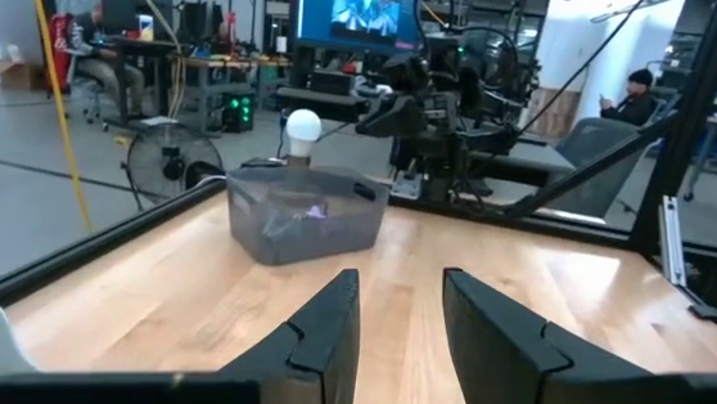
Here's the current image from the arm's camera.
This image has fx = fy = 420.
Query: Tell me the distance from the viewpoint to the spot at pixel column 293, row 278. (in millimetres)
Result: It's about 468 mm away.
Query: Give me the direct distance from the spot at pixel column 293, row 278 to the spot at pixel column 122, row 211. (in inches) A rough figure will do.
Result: Roughly 98 in.
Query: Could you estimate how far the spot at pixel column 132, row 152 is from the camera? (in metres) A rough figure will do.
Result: Somewhere near 2.49 m.
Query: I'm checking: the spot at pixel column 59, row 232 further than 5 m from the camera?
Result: no
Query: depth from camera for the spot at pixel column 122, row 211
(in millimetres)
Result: 2551 mm, roughly.
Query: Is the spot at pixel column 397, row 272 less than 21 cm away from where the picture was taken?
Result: no
